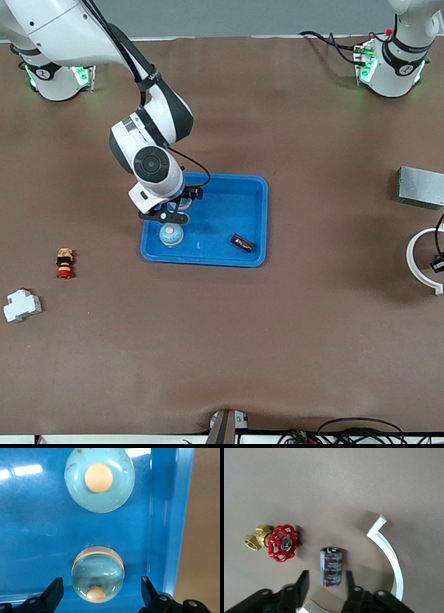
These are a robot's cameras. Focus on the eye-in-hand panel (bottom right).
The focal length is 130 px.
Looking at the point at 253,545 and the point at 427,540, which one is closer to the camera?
the point at 427,540

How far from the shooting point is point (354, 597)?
4.04 inches

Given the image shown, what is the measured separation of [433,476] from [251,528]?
0.27 metres

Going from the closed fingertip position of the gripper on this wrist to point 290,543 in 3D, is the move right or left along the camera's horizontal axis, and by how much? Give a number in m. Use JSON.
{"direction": "left", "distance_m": 0.050}

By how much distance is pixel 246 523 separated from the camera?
0.23m

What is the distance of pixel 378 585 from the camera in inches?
7.09

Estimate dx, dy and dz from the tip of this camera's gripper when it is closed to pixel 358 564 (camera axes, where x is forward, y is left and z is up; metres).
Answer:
(0.018, -0.042, 0.018)

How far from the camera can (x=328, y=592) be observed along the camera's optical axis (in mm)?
206

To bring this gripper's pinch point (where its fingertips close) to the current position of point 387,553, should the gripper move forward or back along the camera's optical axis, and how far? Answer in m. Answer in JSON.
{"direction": "back", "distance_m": 0.020}

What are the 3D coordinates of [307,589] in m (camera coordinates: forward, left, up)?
(0.157, 0.032, -0.068)

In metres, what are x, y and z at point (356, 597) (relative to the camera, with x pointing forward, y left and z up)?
(0.103, -0.017, -0.051)

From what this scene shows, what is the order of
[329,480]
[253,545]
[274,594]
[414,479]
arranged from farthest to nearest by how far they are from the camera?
[253,545] > [329,480] > [414,479] > [274,594]

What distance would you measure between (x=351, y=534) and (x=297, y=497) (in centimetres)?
9.1

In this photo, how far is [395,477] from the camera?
148 mm

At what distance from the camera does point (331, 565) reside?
168 millimetres

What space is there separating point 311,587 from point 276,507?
13.8cm

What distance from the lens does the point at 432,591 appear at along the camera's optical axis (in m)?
0.16

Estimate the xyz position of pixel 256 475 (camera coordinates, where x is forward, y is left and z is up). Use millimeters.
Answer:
(201, 121, 85)

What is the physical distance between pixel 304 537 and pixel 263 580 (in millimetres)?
125

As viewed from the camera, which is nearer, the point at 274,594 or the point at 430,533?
the point at 274,594

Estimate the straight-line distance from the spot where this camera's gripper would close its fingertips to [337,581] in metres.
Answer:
0.02

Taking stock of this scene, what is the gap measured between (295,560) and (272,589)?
8.3 centimetres

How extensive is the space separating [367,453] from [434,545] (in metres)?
0.13

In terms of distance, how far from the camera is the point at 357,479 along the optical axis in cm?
16.1

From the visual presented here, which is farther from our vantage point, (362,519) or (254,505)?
(254,505)

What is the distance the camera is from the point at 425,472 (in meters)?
0.14

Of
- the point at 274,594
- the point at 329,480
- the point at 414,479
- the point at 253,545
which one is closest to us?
the point at 274,594
